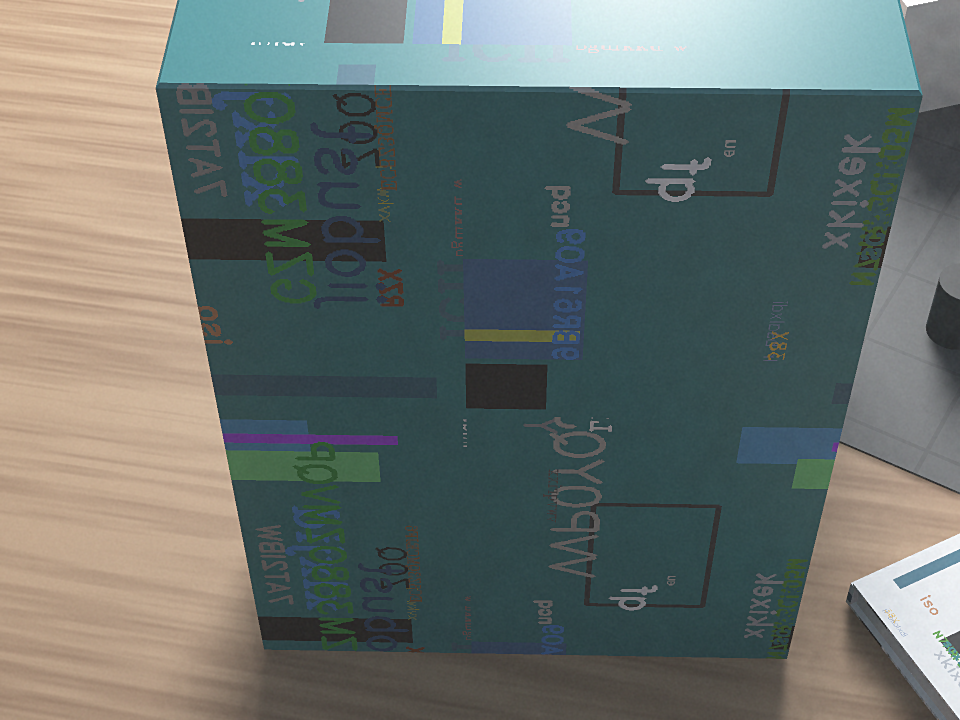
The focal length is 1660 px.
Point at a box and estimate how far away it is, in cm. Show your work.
Pixel: (534, 306)
Edges: (202, 329), (865, 329)
Size in pixels = 865 - 202 = 663 px
Real size ≈ 15.4 cm
Depth = focal length × real size / size in pixels = 1660 × 15.4 / 663 = 38.6 cm
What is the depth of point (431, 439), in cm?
41.7
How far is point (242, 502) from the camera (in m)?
0.438
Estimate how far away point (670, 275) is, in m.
0.371
